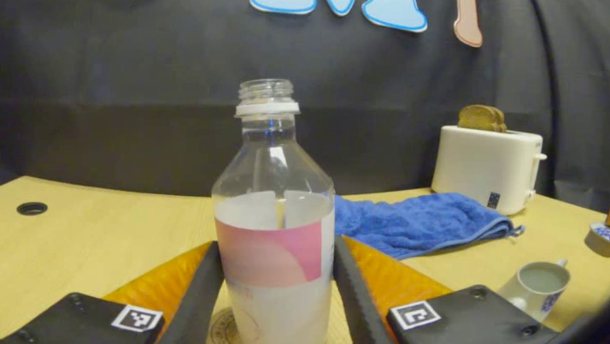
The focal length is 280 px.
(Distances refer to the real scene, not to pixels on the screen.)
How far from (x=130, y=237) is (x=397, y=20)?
65.7cm

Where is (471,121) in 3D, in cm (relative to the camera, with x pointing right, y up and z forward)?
(34.8, 9.9, 48.4)

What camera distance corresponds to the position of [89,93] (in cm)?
34.8

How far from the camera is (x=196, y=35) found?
377 mm

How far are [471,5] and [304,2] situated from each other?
507 millimetres

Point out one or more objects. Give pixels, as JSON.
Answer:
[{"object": "water bottle", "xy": [274, 239]}]

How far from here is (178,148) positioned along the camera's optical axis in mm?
431

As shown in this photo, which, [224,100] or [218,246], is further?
[224,100]

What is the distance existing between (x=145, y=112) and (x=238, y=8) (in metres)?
0.264

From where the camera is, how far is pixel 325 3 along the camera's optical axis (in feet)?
1.383

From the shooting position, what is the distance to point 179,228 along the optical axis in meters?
0.374

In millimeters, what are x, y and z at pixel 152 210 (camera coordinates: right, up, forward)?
(-251, -85, 407)

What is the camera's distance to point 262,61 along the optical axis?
16.70 inches

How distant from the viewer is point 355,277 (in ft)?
0.352

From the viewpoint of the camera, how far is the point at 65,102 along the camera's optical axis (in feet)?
1.099

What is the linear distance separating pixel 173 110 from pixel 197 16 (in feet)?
0.632

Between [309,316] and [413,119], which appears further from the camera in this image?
[413,119]

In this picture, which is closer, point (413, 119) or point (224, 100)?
point (224, 100)
